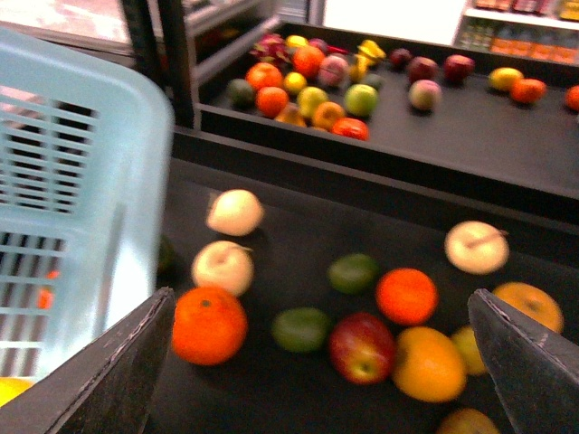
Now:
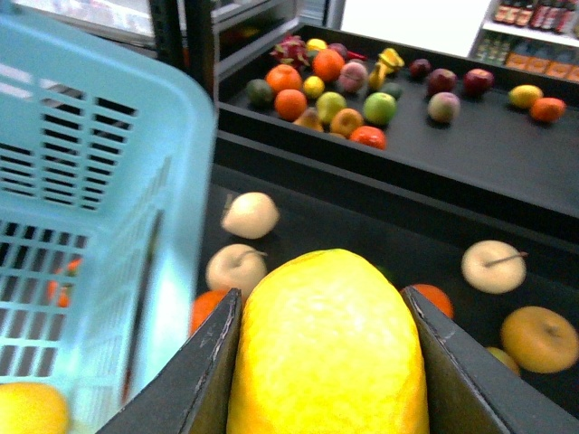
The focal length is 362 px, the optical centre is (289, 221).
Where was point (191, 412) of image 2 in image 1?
on the gripper
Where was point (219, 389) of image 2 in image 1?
on the gripper
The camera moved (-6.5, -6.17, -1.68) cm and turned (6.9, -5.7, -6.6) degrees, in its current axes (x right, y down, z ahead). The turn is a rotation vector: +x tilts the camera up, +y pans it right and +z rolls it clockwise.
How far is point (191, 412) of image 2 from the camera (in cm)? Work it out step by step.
Match in image 1: it moves with the camera, so can't triangulate
Estimated depth ~ 6.1 cm
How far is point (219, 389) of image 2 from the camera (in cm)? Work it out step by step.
Match in image 1: it moves with the camera, so can't triangulate
Estimated depth ~ 7.4 cm
